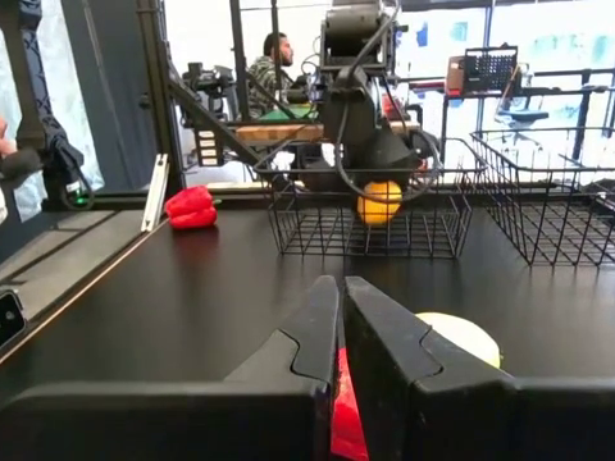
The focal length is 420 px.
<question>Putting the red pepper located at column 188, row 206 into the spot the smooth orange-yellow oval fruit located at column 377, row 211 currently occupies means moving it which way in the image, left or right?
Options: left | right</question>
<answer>right</answer>
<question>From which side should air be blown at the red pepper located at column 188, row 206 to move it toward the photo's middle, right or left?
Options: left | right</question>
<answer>left</answer>
